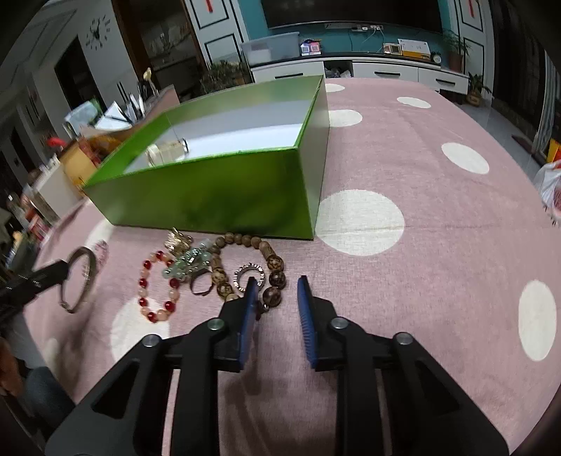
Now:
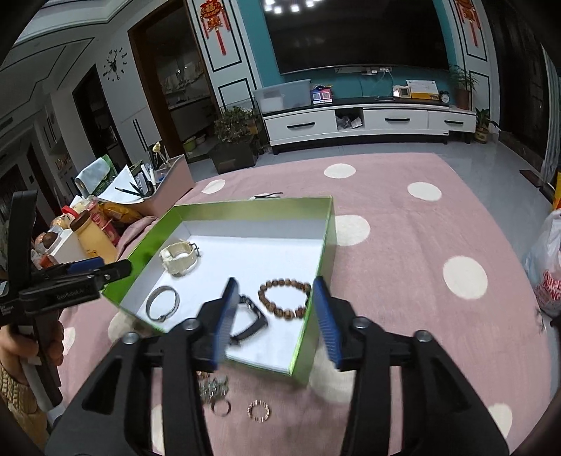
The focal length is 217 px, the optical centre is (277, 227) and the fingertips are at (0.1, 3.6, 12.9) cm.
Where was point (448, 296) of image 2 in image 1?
[452, 165]
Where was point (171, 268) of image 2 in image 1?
[158, 161]
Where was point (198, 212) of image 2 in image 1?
[185, 112]
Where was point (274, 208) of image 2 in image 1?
[258, 95]
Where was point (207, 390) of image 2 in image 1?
[185, 259]
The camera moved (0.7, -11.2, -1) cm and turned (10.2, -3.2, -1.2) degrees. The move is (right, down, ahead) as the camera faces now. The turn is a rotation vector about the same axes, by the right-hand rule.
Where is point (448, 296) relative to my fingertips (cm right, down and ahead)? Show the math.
Match in image 1: (452, 165)
Lens distortion: too large to triangulate
Depth by eye ≈ 18.0 cm
Right of the camera ≈ 19.6 cm
Down from the camera ≈ 7.9 cm
From the fingertips = (right, down, depth) − fingertips = (19.6, 7.9, 18.0) − (0.1, 3.6, 12.9) = (19.5, 4.3, 5.1) cm
Would closing now pinch that exact spot? no
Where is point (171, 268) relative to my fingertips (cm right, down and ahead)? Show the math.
Match in image 1: (158, 161)
Lens distortion: too large to triangulate
Depth by eye ≈ 29.9 cm
Right of the camera ≈ -16.2 cm
Down from the camera ≈ 6.2 cm
From the fingertips = (right, down, depth) − fingertips = (-16.2, 6.2, 29.9) − (0.1, 3.6, 12.9) = (-16.3, 2.6, 17.0) cm
Would closing now pinch that exact spot? no
